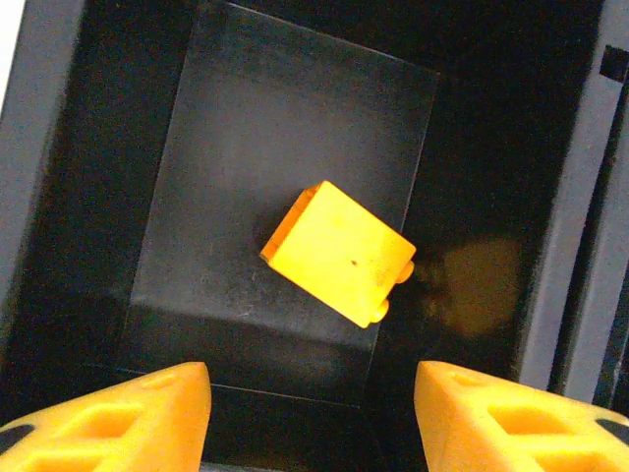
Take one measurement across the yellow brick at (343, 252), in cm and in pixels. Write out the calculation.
Physical size ≈ 3.2 cm
Edge pixels: (313, 296), (371, 213)
Size in pixels = √((371 − 313)² + (296 − 213)²) = 101 px
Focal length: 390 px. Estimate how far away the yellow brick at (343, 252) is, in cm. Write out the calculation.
Depth = focal length × physical size / size in pixels = 390 × 3.2 / 101 = 12.4 cm
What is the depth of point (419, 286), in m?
0.136
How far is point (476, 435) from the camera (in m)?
0.061
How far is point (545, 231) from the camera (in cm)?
8.6
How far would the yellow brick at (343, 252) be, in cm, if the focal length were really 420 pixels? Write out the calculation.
Depth = focal length × physical size / size in pixels = 420 × 3.2 / 101 = 13.3 cm
